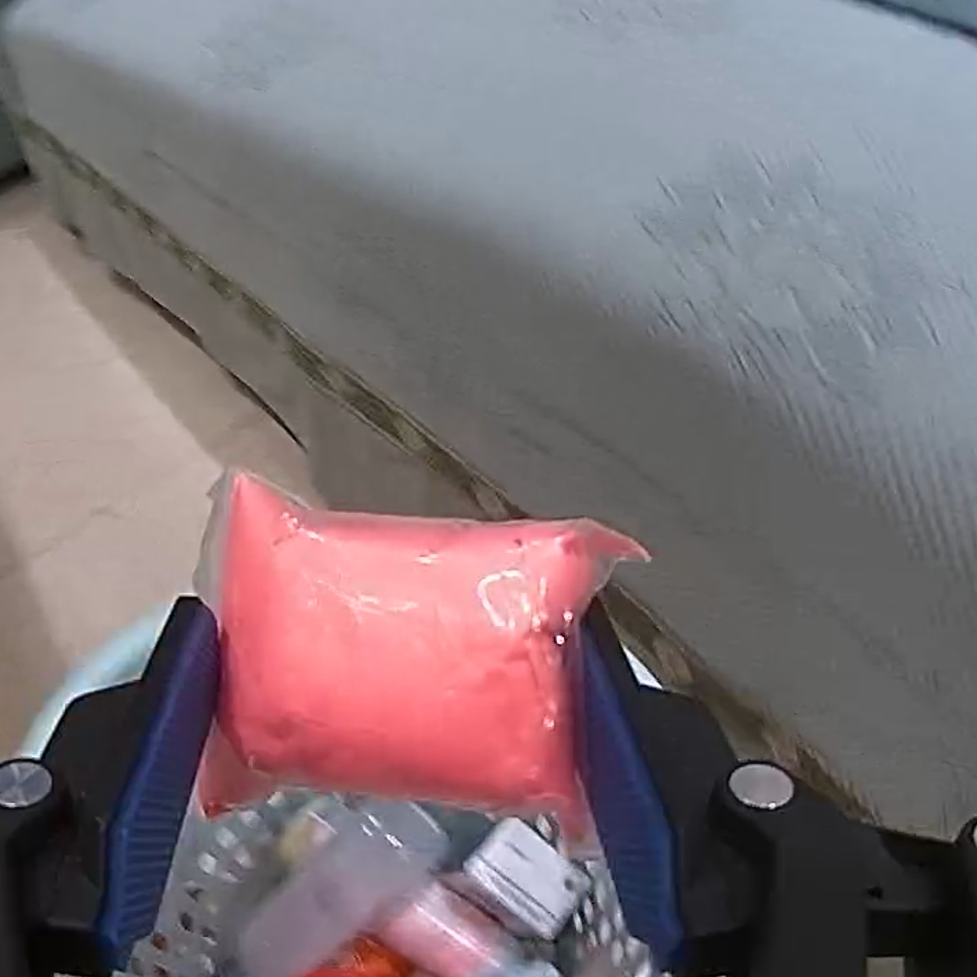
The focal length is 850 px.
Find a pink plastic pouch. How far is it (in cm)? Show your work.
Pixel: (400, 658)
Endpoints: (390, 796), (429, 519)
Size in pixels = √((429 - 390)² + (796 - 519)²) = 280 px
True size ≈ 3.7 cm
Depth = focal length × true size / size in pixels = 850 × 3.7 / 280 = 11.2 cm
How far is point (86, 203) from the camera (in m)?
1.062
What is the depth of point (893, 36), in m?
0.453
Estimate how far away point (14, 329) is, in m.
1.121
